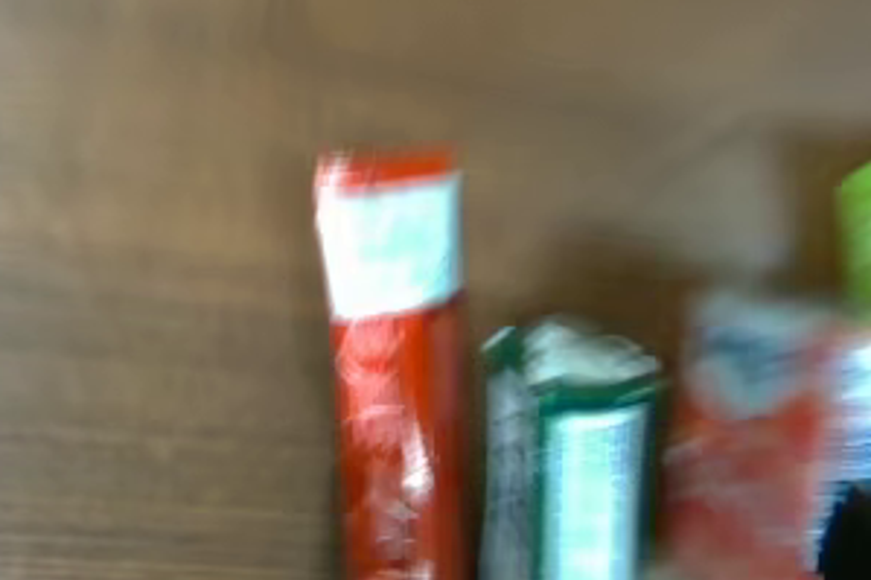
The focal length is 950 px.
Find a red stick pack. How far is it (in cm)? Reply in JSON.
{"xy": [385, 196], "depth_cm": 21.6}
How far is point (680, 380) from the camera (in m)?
0.236
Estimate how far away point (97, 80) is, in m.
0.203
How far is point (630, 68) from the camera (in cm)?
22.8
